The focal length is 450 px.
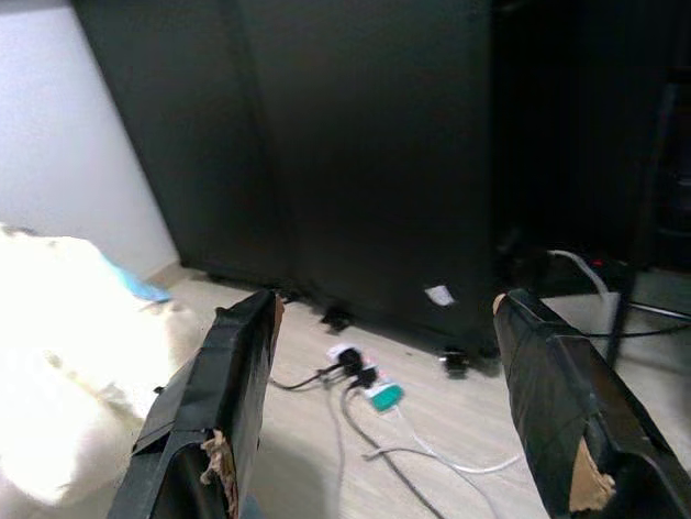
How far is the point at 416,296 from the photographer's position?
0.85 metres

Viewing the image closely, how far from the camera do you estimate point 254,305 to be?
91 millimetres

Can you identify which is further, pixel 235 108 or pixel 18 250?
pixel 235 108

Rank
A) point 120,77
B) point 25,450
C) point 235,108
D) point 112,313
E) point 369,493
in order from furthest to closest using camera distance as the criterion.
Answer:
1. point 120,77
2. point 235,108
3. point 369,493
4. point 112,313
5. point 25,450

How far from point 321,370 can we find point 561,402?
0.86 m

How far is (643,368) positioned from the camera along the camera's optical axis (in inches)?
31.90

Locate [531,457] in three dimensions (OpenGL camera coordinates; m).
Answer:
(0.035, -0.038, -0.085)

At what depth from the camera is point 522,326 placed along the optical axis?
0.09 meters

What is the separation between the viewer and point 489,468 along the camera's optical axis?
2.290 feet

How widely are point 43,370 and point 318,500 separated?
21.08 inches

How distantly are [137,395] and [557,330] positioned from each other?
1.046 ft

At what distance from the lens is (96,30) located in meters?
0.98

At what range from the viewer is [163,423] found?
0.07m

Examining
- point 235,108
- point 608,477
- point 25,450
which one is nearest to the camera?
point 608,477

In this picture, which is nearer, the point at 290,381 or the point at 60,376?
the point at 60,376

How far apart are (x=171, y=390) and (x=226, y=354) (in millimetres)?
10

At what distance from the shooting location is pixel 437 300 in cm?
81.5

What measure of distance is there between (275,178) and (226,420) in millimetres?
867

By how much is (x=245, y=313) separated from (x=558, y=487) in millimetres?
62

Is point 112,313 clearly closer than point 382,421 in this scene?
Yes

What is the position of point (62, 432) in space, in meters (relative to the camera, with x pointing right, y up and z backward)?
(-0.178, -0.109, -0.280)

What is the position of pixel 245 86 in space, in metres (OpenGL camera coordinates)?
(-0.184, 0.318, -0.816)

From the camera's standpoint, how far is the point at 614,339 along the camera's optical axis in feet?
2.41
